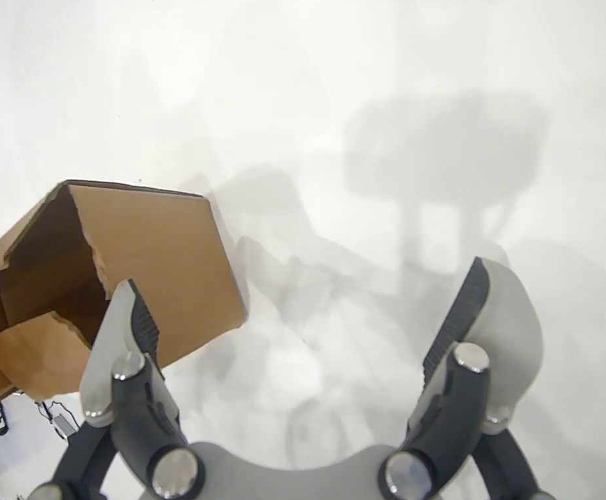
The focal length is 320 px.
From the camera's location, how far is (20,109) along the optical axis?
29.3cm

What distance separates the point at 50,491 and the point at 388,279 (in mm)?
130

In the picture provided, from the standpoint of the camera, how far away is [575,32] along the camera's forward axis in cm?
9.9

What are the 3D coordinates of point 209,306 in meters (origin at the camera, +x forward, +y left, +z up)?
(0.159, 0.045, -0.029)

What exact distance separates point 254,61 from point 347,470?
6.68 inches

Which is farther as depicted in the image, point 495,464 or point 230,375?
point 230,375

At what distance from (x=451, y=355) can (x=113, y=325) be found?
9.2 centimetres

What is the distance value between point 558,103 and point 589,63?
0.014 metres

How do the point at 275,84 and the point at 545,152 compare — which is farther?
the point at 275,84

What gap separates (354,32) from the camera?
0.433ft

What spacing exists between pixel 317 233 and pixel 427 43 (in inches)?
3.39

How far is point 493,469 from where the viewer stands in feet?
0.243

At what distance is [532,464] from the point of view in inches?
4.91

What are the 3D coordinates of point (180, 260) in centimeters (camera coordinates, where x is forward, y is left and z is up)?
(15.0, 5.7, -0.5)

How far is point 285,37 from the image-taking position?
0.147 meters

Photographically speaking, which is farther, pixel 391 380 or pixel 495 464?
pixel 391 380

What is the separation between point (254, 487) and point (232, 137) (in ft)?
0.518

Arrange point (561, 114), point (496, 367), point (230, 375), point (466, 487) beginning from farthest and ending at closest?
point (230, 375)
point (466, 487)
point (561, 114)
point (496, 367)

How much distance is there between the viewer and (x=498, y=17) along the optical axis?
10.9 centimetres

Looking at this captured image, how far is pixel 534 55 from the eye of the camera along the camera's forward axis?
0.347 feet

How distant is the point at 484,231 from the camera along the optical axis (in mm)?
121

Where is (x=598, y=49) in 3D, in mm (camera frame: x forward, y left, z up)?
(97, -93, 63)

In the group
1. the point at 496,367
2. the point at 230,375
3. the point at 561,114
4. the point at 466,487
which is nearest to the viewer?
the point at 496,367
